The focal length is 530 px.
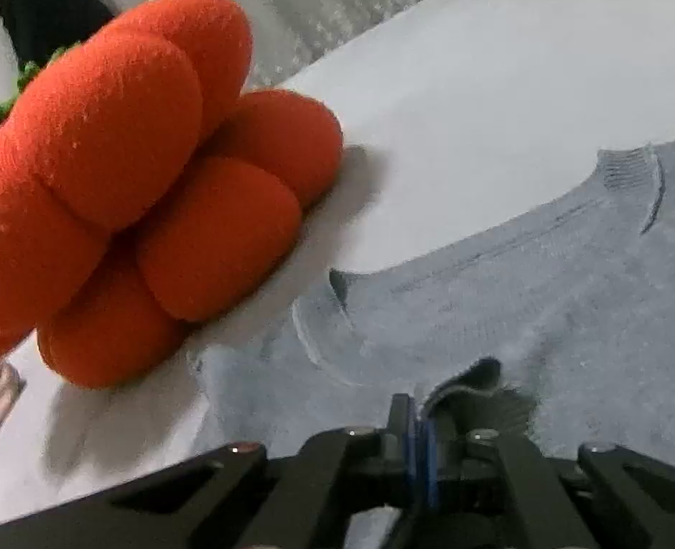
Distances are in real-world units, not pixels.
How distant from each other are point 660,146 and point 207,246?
0.902 ft

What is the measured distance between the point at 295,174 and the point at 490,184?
0.161m

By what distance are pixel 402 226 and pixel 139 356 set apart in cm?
20.9

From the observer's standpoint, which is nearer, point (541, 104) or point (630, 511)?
point (630, 511)

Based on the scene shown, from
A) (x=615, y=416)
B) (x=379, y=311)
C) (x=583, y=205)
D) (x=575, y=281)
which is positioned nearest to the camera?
(x=615, y=416)

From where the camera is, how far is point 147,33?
304 millimetres

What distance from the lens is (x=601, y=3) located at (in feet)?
1.348

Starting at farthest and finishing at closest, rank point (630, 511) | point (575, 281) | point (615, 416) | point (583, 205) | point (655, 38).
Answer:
point (655, 38) > point (583, 205) > point (575, 281) > point (615, 416) > point (630, 511)

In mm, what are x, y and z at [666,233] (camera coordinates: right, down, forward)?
(116, -15, 165)

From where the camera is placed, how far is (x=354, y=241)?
0.331 m

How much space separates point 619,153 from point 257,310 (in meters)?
0.236

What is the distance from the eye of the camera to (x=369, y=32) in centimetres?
107.6

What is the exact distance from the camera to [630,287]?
0.161m

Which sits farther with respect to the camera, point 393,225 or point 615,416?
point 393,225

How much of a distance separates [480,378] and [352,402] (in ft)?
0.186

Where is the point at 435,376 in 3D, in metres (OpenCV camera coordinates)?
(0.035, 0.037, 0.192)

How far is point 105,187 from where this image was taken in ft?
0.957

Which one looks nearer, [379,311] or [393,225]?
[379,311]

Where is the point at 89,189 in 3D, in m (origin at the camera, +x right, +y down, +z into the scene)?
(-0.145, -0.048, 0.285)

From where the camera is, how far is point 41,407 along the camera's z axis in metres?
0.516

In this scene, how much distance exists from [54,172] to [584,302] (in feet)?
0.897

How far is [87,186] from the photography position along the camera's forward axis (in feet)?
0.930

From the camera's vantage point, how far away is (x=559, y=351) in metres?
0.162
